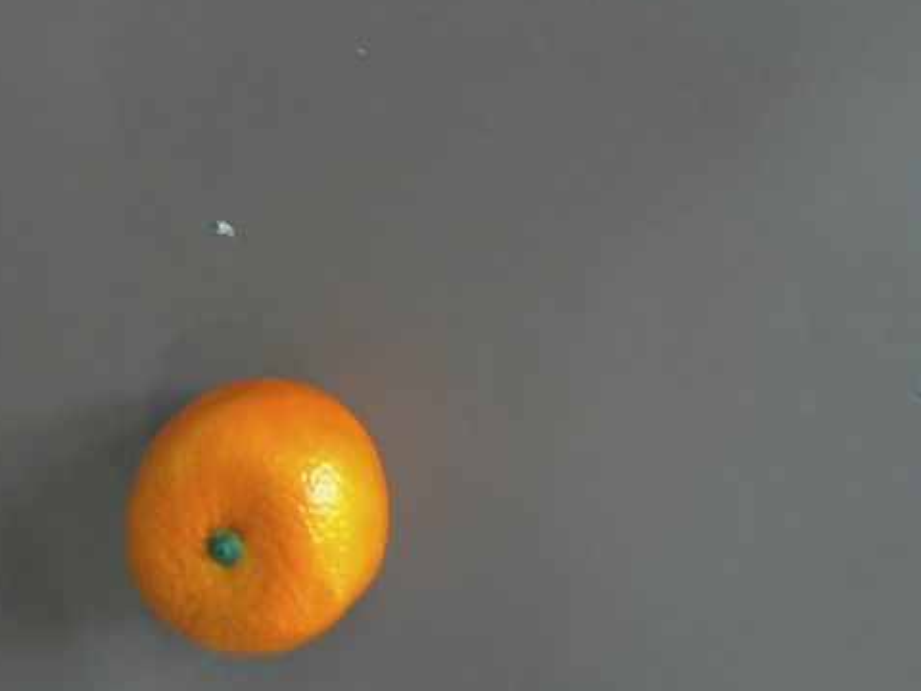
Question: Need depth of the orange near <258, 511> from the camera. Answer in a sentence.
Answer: The orange near <258, 511> is at a depth of 22.4 cm.

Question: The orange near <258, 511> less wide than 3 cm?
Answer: No

